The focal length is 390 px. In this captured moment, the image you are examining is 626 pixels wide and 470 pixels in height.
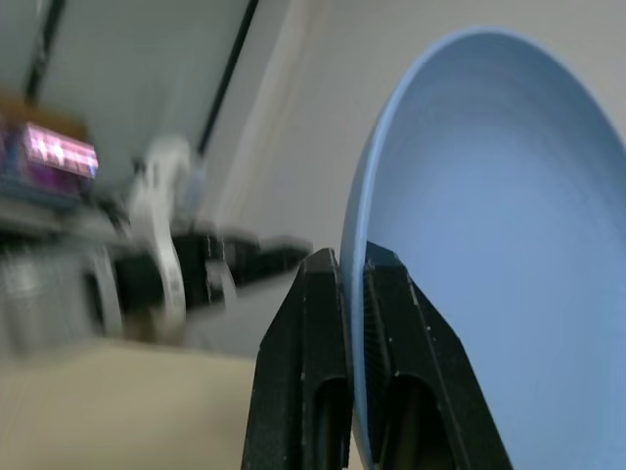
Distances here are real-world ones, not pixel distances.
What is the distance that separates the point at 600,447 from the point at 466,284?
0.078 m

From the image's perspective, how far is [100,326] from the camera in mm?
231

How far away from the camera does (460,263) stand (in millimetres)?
128

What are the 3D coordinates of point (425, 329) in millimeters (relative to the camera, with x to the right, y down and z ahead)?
(20, 16, 65)

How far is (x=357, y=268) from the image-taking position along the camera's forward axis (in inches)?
2.98

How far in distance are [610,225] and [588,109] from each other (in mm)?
52

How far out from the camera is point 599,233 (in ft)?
0.550

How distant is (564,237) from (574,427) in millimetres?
73

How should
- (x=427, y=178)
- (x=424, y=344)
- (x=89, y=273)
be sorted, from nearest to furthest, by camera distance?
1. (x=424, y=344)
2. (x=427, y=178)
3. (x=89, y=273)

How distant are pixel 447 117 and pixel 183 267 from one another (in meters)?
0.188

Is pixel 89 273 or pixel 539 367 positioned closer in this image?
pixel 539 367

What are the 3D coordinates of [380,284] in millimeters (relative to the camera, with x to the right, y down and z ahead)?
(13, 9, 71)

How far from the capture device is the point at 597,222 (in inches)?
6.63

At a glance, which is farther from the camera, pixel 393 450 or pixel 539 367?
pixel 539 367

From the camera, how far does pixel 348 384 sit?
0.197ft

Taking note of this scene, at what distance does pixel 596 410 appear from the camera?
140 mm

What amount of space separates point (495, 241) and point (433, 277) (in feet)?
0.112

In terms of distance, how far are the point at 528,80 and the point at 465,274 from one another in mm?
84

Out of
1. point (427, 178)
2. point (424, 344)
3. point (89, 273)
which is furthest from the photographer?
point (89, 273)

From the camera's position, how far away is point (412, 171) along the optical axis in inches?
4.82

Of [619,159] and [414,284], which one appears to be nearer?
[414,284]

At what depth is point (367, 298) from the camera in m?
0.072

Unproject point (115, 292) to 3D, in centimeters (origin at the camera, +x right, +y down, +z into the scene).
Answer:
(-11.8, 3.5, 23.5)
